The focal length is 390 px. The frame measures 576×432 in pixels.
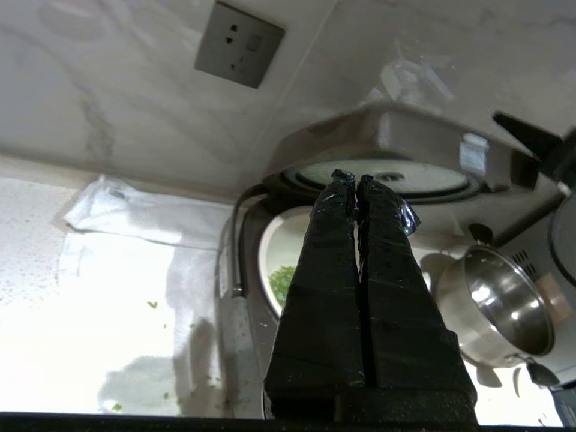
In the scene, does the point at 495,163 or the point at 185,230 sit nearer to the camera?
the point at 495,163

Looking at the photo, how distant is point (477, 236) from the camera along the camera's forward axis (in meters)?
0.951

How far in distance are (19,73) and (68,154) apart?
0.434 ft

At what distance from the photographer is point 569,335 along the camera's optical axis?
0.770 metres

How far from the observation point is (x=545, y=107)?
0.699 meters

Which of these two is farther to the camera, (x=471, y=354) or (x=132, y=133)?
(x=471, y=354)

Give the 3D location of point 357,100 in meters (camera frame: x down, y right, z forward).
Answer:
(-0.183, 0.111, 0.613)

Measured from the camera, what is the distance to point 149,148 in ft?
2.032

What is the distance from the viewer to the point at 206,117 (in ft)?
1.942

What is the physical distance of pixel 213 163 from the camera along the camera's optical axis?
66.5 cm

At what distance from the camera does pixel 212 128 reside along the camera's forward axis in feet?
2.005

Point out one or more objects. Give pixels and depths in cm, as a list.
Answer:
- wall socket (238, 45): 51.2 cm
- steel pan (500, 306): 85.2 cm

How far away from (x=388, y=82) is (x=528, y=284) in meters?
0.569

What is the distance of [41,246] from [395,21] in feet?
1.898

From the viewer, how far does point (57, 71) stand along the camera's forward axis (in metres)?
0.505

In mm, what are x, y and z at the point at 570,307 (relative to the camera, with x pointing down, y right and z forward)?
(193, 598, 777)

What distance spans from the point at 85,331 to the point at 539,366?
79.5cm

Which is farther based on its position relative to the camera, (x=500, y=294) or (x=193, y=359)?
(x=500, y=294)
